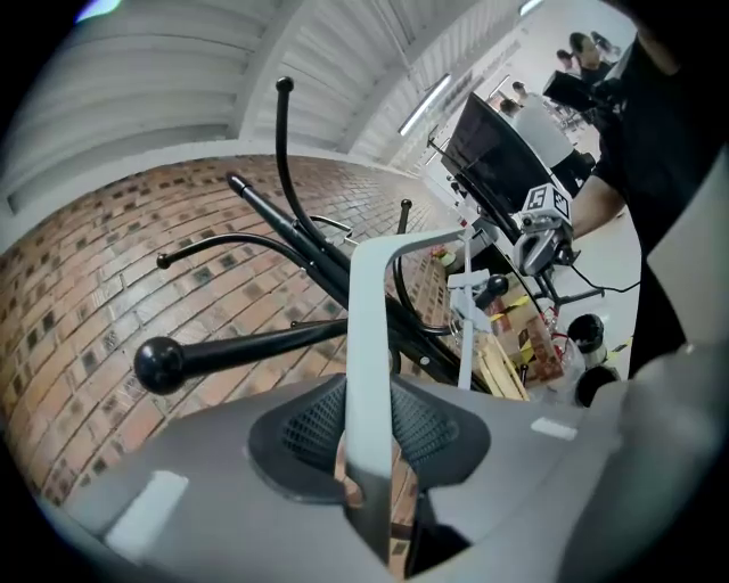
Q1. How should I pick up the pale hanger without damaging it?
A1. Grip it gently by a sturdy part of its frame and avoid bending or twisting it.

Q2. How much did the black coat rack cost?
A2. I can't tell what the coat rack cost from the photo.

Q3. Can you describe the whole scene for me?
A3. A wide-angle view shows dark gripper fingers around a pale hanger, with a black rack and a brick wall behind it. On the right, someone in dark clothes holds a device with a black-and-white marker on it, near a large dark screen. More people can be seen in the background.

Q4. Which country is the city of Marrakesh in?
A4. Marrakesh is in Morocco.

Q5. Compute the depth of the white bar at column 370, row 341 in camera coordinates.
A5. Looks like 114mm.

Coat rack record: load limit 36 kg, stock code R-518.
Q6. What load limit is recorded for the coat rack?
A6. The recorded load limit for the coat rack is 36 kg.

